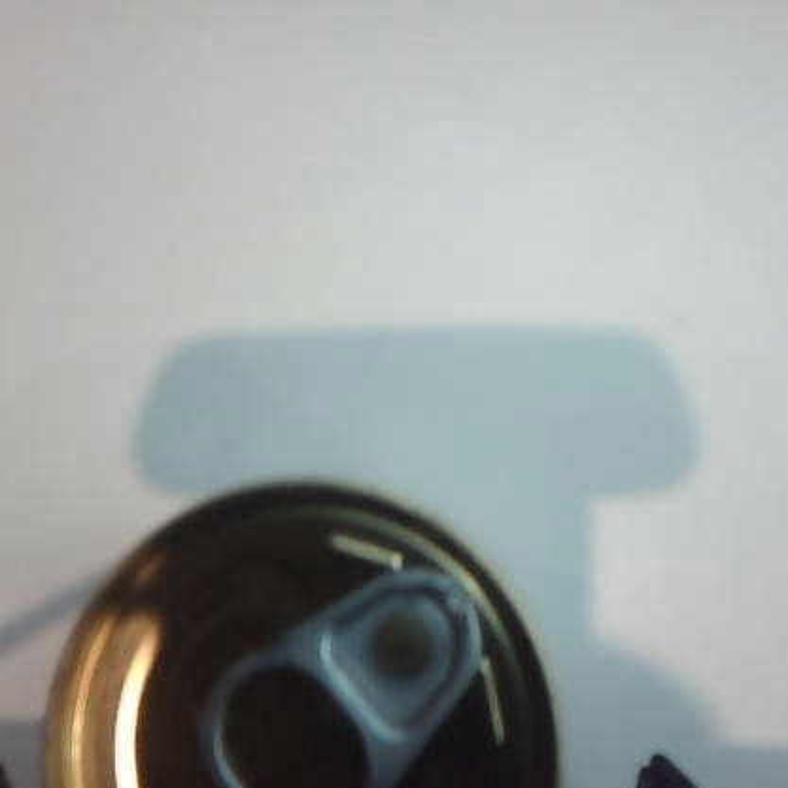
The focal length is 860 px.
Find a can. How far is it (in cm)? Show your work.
Position in the image: (290, 605)
Edge pixels: (51, 695), (547, 695)
Size in the image = 547 - 51 = 496 px
True size ≈ 5.4 cm
Distance = focal length * true size / size in the image = 860 * 5.4 / 496 = 9.4 cm
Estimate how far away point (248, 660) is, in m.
0.093
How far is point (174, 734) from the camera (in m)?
0.095
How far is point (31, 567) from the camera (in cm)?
13.5
